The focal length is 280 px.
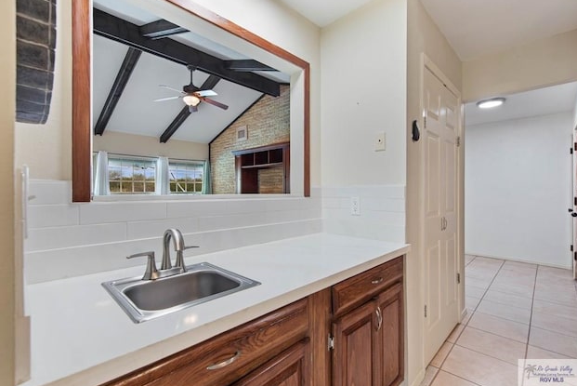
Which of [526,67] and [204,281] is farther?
[526,67]

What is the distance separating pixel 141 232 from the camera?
117 cm

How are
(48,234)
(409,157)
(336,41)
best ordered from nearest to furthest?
(48,234), (409,157), (336,41)

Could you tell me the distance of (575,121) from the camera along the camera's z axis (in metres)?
3.40

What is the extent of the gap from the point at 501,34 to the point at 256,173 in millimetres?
4963

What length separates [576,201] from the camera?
129 inches

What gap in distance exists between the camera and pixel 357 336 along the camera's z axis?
1.18 metres

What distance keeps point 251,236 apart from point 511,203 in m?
4.67

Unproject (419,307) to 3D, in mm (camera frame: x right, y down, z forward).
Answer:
(796, 694, 1668)

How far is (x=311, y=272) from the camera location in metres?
1.06

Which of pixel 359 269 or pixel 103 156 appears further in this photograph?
pixel 103 156

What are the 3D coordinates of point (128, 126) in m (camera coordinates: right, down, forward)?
(-3.46, -1.43, 5.98)

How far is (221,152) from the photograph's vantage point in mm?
7052

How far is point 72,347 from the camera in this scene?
571 millimetres

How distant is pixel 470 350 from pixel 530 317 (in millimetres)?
973

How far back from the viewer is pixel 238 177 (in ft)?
20.9

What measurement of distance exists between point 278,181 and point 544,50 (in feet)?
14.6

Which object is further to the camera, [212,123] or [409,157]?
[212,123]

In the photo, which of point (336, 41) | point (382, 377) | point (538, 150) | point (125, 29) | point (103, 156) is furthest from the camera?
point (103, 156)

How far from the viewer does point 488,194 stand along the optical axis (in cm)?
458

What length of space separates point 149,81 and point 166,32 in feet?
7.17

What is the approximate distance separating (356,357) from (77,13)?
173 centimetres

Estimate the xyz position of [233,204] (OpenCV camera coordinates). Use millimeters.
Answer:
(-299, 61, 1504)
